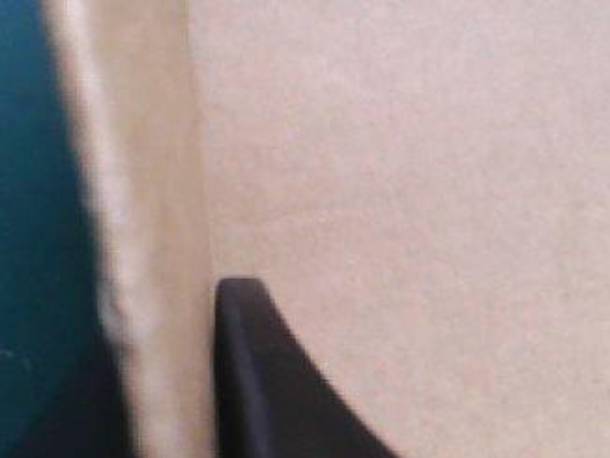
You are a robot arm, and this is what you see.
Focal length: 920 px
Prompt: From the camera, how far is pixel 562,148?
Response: Pixel 562,148 sits about 17.1 centimeters away.

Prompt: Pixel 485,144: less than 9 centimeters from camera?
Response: nope

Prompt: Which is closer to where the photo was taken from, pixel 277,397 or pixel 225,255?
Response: Pixel 277,397 is in front.

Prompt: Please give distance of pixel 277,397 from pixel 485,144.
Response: It comes to 9.1 centimeters.

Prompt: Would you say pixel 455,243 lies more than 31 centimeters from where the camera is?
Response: nope

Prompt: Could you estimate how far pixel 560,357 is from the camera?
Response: Estimated at 18.0 centimeters.

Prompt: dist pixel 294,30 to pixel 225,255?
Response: Best guess: 4.2 centimeters.

